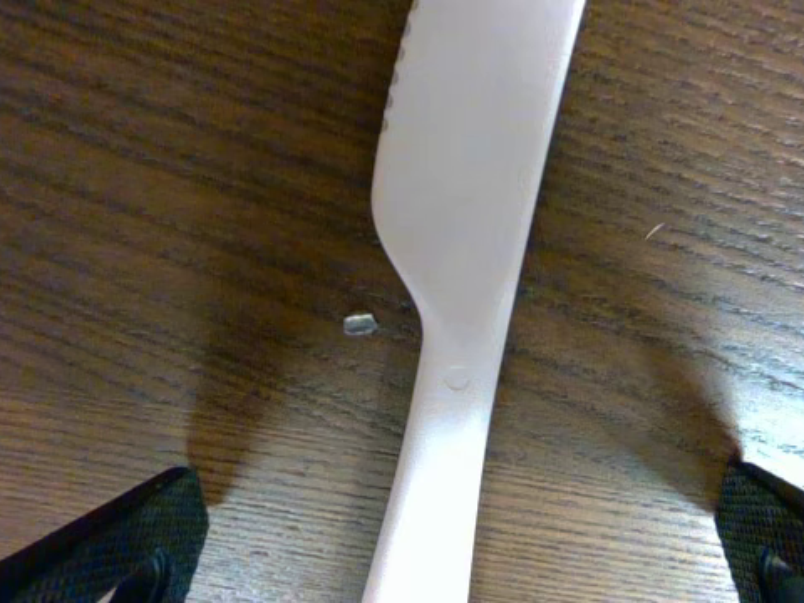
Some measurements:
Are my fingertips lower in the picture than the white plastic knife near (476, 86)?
Yes.
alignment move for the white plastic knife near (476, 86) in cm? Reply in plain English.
The offset is 0.2 centimetres to the right and 6.6 centimetres up.
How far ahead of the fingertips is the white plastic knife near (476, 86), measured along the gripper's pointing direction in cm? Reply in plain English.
Approx. 0.5 centimetres.
